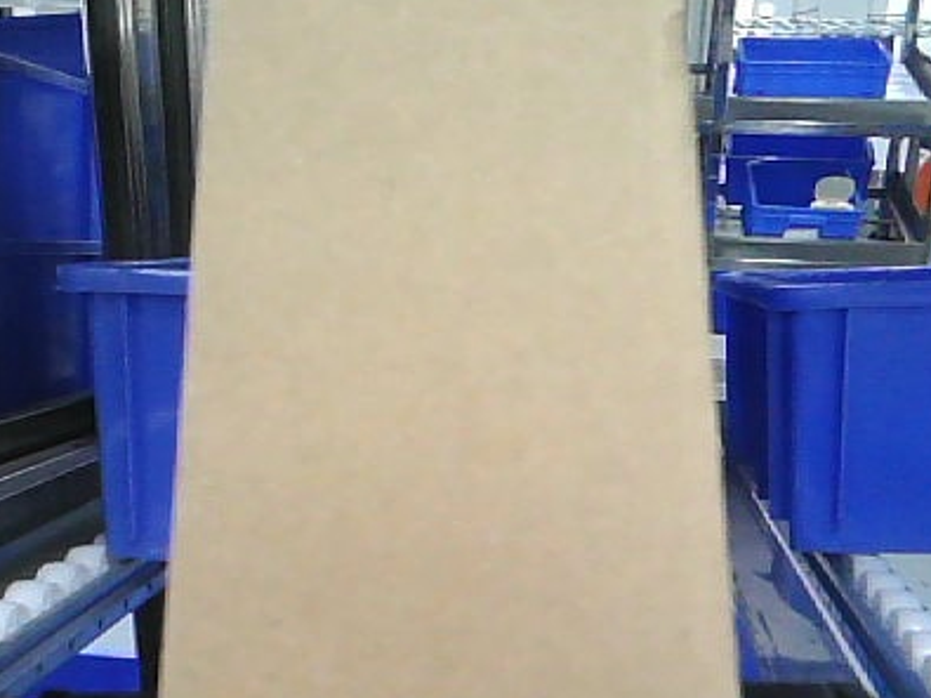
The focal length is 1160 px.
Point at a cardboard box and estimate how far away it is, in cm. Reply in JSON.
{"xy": [446, 510], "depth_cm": 9.2}
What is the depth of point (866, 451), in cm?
71.2
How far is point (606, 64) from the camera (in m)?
0.099
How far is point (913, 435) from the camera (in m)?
0.708
